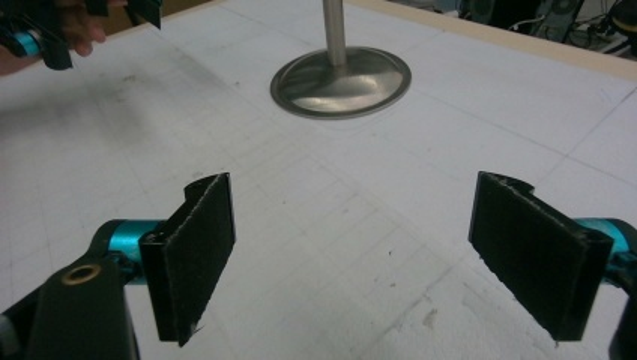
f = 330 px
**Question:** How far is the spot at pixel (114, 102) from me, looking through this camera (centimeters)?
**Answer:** 37.1 cm.

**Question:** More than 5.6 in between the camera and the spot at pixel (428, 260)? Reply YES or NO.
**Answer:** YES.

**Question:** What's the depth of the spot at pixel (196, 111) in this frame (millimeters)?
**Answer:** 335 mm.

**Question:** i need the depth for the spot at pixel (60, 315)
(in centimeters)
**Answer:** 5.2 cm.

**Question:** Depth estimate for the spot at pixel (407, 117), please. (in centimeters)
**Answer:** 28.2 cm.

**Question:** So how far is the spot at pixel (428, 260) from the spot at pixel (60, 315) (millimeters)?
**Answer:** 169 mm.

